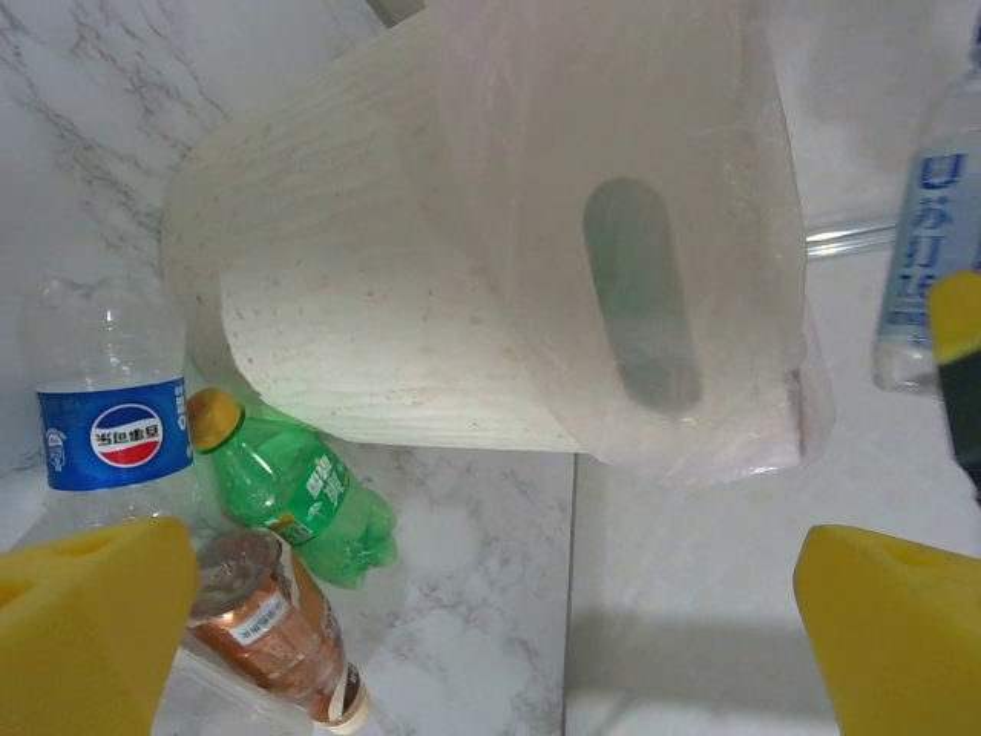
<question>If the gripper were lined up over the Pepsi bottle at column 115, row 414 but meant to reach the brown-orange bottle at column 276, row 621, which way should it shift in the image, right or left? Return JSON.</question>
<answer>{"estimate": "right"}</answer>
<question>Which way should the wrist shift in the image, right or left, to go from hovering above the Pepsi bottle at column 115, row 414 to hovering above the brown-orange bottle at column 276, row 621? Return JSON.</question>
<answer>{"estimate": "right"}</answer>
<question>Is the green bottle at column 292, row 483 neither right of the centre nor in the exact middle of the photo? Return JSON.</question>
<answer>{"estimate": "yes"}</answer>
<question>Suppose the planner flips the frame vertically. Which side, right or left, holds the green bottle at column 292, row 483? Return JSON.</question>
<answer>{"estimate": "left"}</answer>
